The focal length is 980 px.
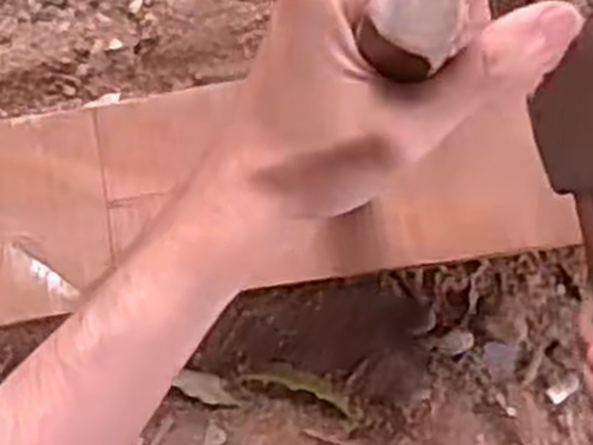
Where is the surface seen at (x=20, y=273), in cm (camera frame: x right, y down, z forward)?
(-15.0, 2.8, 51.9)

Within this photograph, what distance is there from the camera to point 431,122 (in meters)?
0.311

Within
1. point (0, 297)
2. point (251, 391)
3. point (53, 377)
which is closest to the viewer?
point (53, 377)

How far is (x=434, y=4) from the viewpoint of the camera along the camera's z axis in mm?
295

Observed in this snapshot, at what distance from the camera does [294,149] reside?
1.078 ft

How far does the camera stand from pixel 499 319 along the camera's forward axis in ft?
1.903

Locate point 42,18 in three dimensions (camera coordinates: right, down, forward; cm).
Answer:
(-16.0, -12.9, 60.2)

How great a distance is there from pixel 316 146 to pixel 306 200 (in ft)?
0.070

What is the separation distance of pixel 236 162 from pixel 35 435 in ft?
0.376

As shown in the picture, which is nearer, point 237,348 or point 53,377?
point 53,377

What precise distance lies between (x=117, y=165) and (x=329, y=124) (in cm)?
23.7

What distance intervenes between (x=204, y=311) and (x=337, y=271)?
0.193 metres

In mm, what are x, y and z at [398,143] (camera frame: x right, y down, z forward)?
(31, -25, 312)

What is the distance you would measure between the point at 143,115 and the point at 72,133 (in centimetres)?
4.1

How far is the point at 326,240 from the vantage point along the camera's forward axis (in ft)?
1.724

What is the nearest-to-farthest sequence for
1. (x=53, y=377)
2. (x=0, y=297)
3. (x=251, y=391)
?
1. (x=53, y=377)
2. (x=0, y=297)
3. (x=251, y=391)

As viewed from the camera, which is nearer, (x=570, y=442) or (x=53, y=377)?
(x=53, y=377)

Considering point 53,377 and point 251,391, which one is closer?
point 53,377

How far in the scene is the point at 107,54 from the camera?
0.591 m

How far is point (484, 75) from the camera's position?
0.305 m

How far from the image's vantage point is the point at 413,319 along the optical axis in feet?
1.906

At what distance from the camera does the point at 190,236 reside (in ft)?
1.098
